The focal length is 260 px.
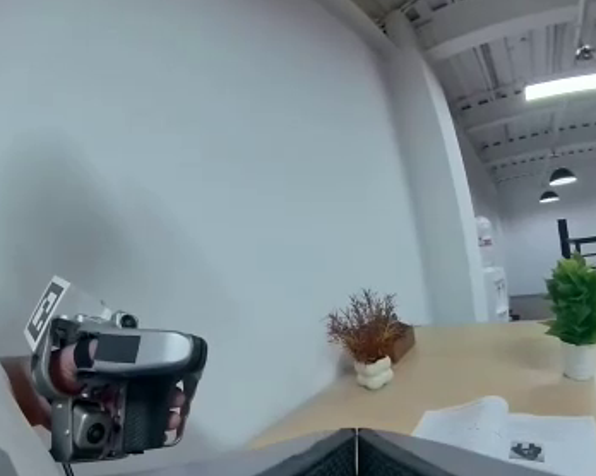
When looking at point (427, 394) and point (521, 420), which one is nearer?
point (521, 420)

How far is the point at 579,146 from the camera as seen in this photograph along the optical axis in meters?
3.047

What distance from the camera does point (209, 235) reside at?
630mm

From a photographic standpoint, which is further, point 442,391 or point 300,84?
point 300,84

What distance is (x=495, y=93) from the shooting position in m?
2.659

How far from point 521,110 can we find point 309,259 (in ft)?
12.343

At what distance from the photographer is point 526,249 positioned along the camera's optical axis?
160.19 inches

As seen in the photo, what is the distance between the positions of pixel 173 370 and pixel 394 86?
2035 millimetres

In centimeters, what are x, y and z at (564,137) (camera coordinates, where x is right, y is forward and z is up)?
(451.0, 318.9, 217.7)

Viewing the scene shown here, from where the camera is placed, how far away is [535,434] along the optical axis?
0.743 feet

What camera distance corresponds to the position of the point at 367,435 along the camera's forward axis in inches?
3.15

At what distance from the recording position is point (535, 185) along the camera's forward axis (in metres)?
4.046

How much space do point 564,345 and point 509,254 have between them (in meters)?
5.398

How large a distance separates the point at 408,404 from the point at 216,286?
1.755 ft

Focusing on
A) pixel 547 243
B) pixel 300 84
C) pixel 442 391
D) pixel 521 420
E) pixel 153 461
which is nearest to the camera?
pixel 521 420

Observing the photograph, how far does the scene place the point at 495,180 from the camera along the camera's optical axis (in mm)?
4534

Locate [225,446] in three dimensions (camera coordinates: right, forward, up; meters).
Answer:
(-0.196, 0.484, -0.462)
